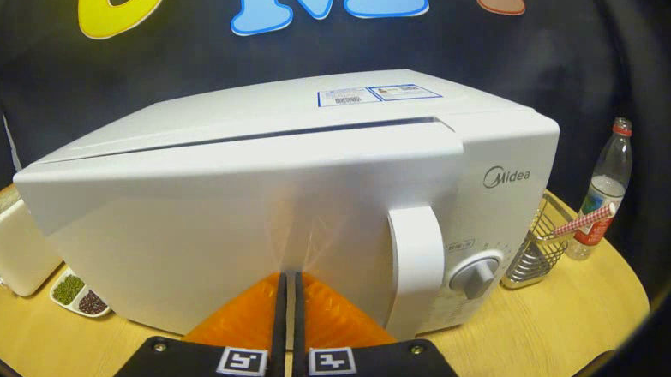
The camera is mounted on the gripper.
Please report how much more distance separates the camera from the spot at x=497, y=338 than from the spot at x=479, y=261. I need it in cm.

Roughly 6.4 centimeters.

which one closer to camera, the spot at x=338, y=230 or the spot at x=225, y=66?

The spot at x=338, y=230.

In terms of distance to the camera, which is greater: the spot at x=145, y=3 or the spot at x=197, y=201?

The spot at x=145, y=3.

Tell me the distance from the viewpoint to the spot at x=104, y=277. I need it in cm.

Roughly 16.8 centimeters.

How far apart are the spot at x=338, y=230 and the spot at x=479, y=261 in real space, point to point, in cm?

Roughly 10.0 centimeters.

Not the pixel distance, the real one: how far is the spot at x=104, y=277 from the spot at x=497, y=338, in cm?

Roughly 38.6 centimeters.

